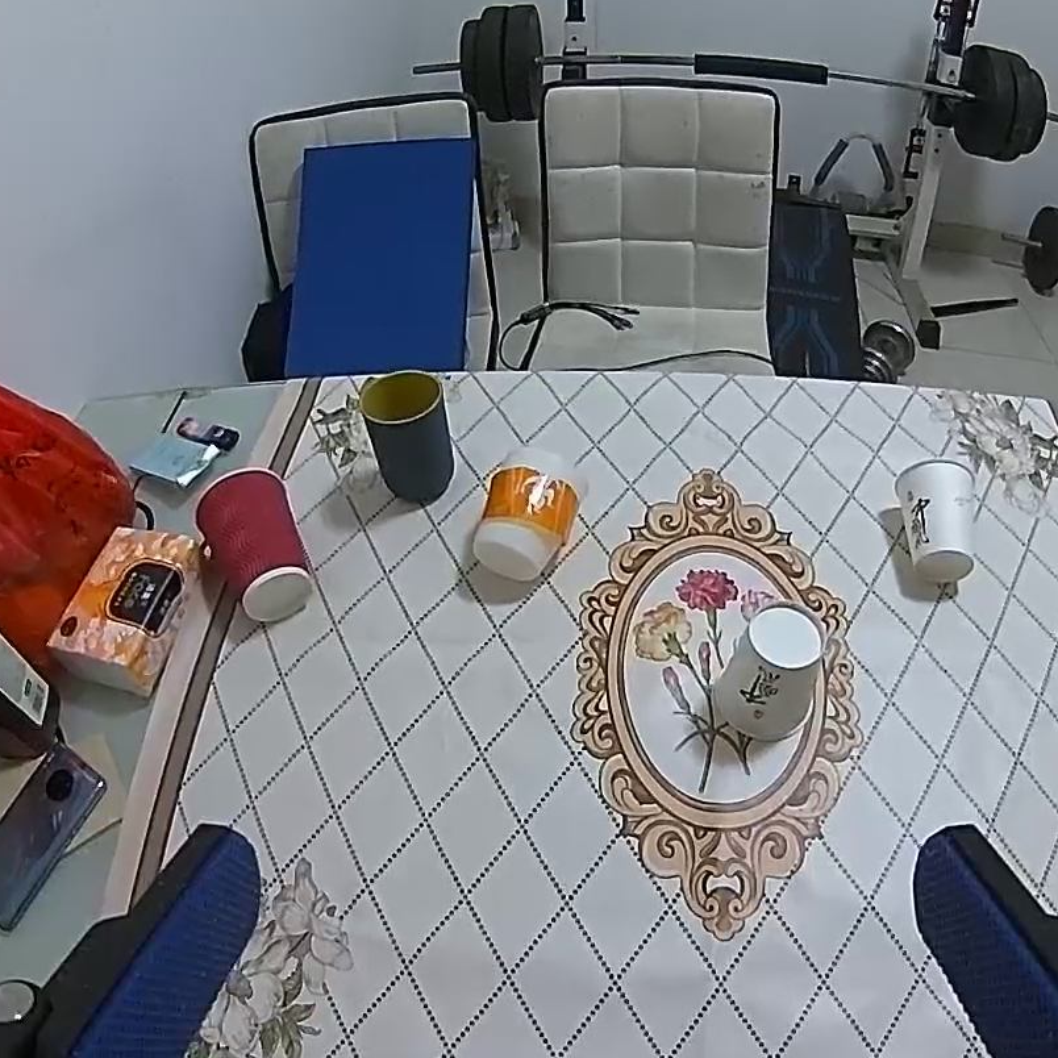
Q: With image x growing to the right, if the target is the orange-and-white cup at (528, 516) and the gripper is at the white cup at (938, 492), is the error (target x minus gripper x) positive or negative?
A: negative
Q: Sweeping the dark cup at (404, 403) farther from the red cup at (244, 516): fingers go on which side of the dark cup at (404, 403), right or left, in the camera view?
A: left
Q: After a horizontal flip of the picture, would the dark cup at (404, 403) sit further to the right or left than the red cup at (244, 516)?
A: left
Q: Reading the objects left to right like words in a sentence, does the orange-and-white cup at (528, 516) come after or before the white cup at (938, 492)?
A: before
